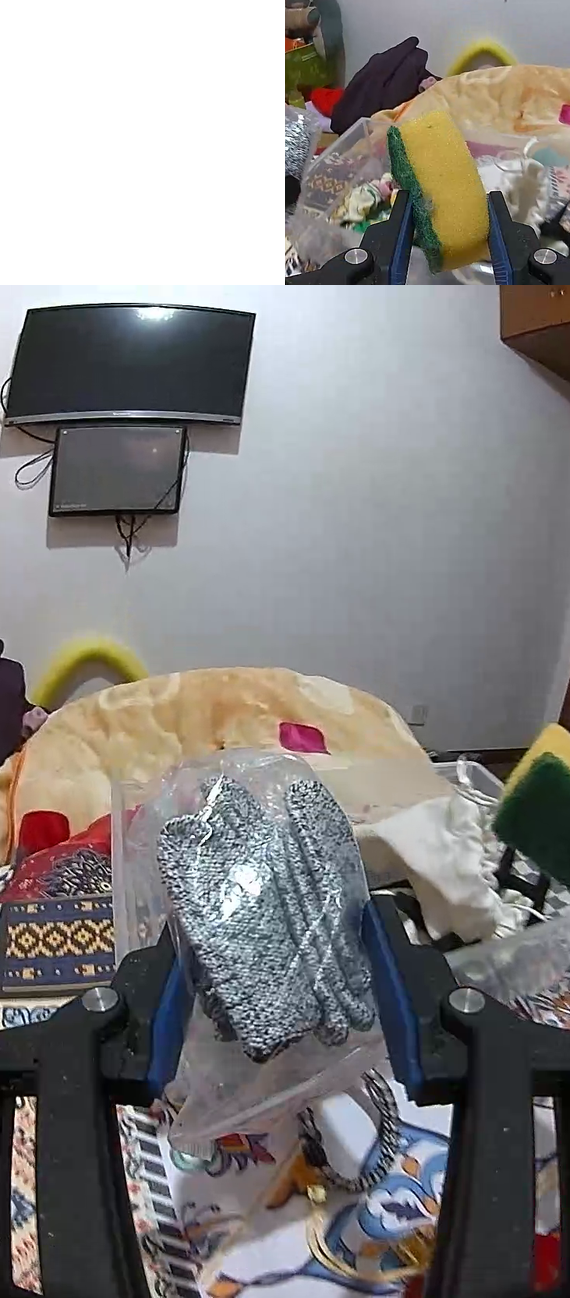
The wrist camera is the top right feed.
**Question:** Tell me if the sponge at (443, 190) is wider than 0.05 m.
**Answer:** Nope

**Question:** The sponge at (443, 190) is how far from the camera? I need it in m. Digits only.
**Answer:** 0.110

